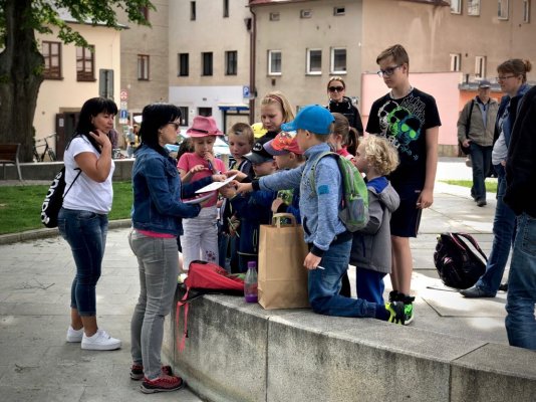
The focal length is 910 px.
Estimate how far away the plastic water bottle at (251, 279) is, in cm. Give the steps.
Edges: (250, 261), (250, 303)
Real span ≈ 26.3 cm
Span in pixels = 303 - 261 = 42 px
Distance = focal length · real span / span in pixels = 910 · 26.3 / 42 = 569.8 cm
